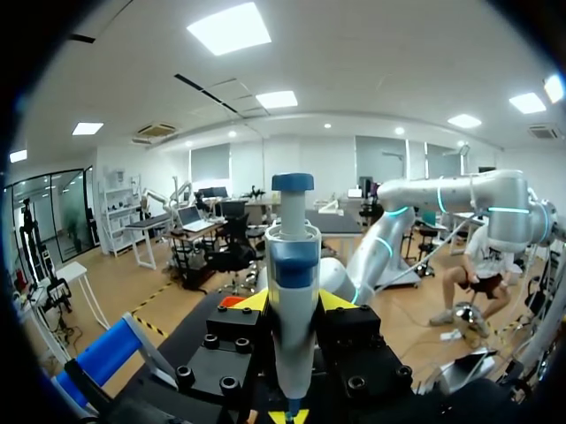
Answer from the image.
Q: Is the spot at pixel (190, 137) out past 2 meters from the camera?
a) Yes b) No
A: a
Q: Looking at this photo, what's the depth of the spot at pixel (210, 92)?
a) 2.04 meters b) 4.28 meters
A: a
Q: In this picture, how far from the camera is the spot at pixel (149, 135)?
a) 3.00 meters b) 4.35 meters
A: a
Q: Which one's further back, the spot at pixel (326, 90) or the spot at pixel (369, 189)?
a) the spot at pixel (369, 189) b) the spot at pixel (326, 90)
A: a
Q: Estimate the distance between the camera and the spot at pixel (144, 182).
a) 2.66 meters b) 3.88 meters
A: b
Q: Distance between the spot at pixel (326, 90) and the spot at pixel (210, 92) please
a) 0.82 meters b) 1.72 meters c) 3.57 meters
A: b
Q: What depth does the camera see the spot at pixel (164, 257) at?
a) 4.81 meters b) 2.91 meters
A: b
